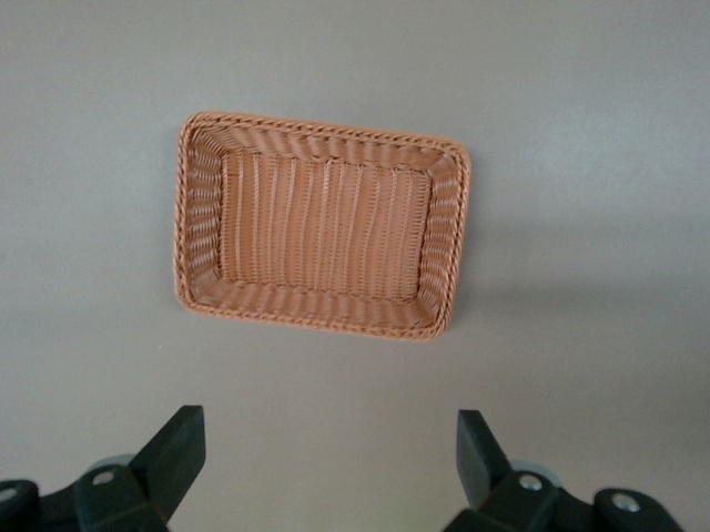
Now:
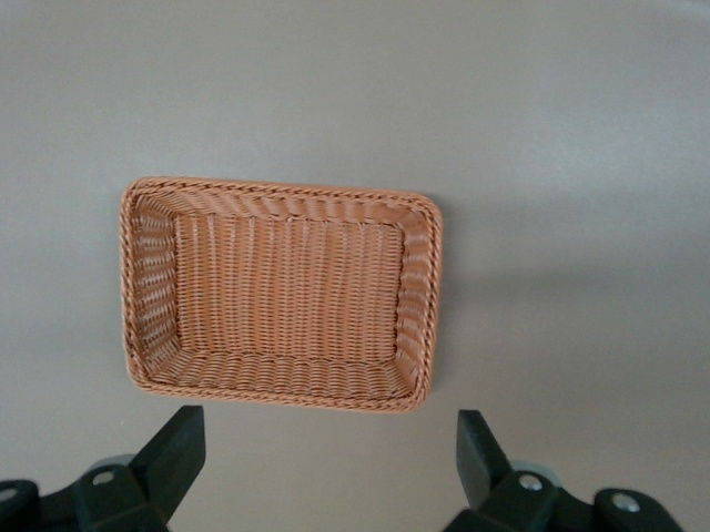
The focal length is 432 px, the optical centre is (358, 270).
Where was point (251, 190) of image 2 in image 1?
[299, 128]
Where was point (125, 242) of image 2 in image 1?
[182, 171]
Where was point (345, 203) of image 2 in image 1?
[383, 146]
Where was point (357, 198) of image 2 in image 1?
[395, 141]
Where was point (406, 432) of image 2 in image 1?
[422, 367]
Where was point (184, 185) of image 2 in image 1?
[238, 121]
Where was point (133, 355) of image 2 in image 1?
[181, 276]
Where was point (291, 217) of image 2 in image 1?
[330, 160]
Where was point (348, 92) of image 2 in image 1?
[390, 47]
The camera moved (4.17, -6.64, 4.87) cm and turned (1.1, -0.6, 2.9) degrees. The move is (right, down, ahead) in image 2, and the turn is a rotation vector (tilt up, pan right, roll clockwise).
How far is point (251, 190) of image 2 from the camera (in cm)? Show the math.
Same point in image 1: (299, 128)
Lens distortion: small
With the camera's turn undone = (299, 128) rotated by (-1.1, 0.6, -2.9) degrees = (297, 140)
Disparity in y = 140 - 190 = -50 px
Pixels from centre = 140 - 270 = -130 px
Depth = (focal length × move down - pixels from centre × move ahead) / disparity = (432 × (-6.64) - (-130) × 4.87) / (-50) = (-2868.48 - (-633.1)) / (-50) = -2235.38 / (-50) = 44.7 cm
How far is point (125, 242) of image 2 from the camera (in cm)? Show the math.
Same point in image 1: (182, 171)
Lens distortion: small
With the camera's turn undone = (182, 171) rotated by (-1.1, 0.6, -2.9) degrees = (183, 189)
Disparity in x = 183 - 125 = 58 px
Pixels from centre = 183 - 358 = -175 px
Depth = (focal length × move right - pixels from centre × move ahead) / disparity = (432 × 4.17 - (-175) × 4.87) / 58 = (1801.44 - (-852.25)) / 58 = 2653.69 / 58 = 45.8 cm
